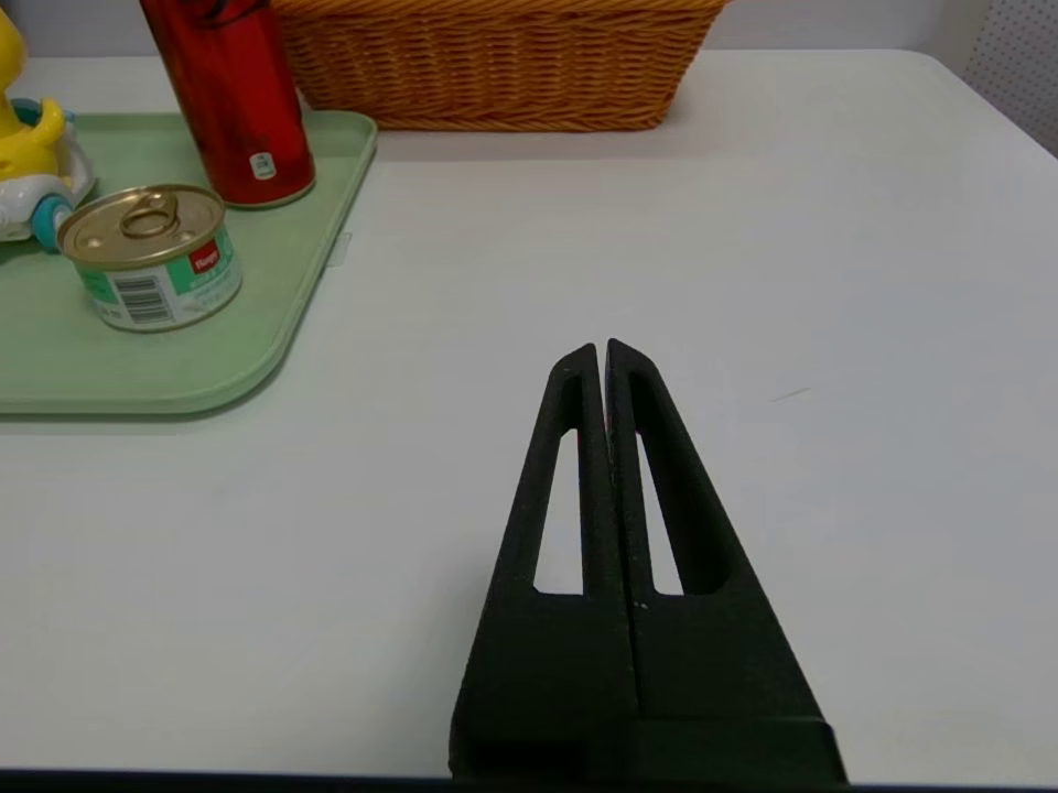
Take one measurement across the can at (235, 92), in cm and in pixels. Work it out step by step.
Real size ≈ 5.5 cm
Edge pixels: (183, 112), (291, 71)
Apparent size = √((291 - 183)² + (112 - 71)²) = 116 px
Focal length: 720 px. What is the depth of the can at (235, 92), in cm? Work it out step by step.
Distance from the camera = focal length × real size / apparent size = 720 × 5.5 / 116 = 34.1 cm
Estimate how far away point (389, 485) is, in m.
0.235
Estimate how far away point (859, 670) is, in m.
0.186
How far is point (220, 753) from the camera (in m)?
0.172
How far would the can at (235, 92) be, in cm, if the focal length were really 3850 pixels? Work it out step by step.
Distance from the camera = focal length × real size / apparent size = 3850 × 5.5 / 116 = 182.5 cm
